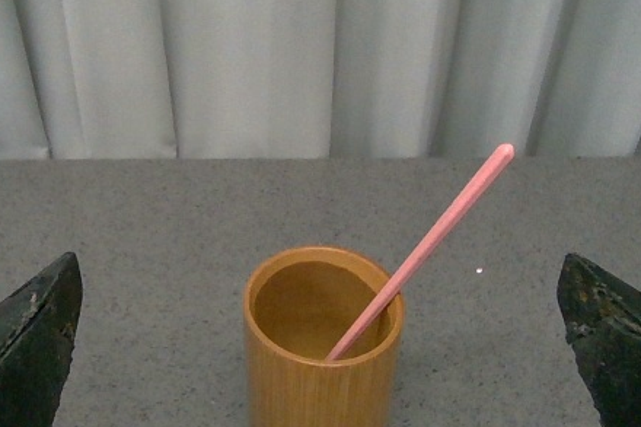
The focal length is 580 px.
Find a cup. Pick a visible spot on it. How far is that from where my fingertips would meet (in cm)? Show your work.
Where the fingertips would meet: pixel (306, 268), depth ≈ 10.0 cm
Cup: pixel (316, 411), depth ≈ 28.4 cm
Forward = object depth - fingertip depth = 28.4 - 10.0 = 18.4 cm
Right of the fingertips ≈ 2.0 cm
Down from the fingertips ≈ 11.2 cm
Straight-line distance = √(forward² + right² + down²) = √(18.4² + 2.0² + 11.2²) = 21.6 cm
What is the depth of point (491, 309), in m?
0.457
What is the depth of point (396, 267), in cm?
49.8
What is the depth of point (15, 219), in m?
0.553
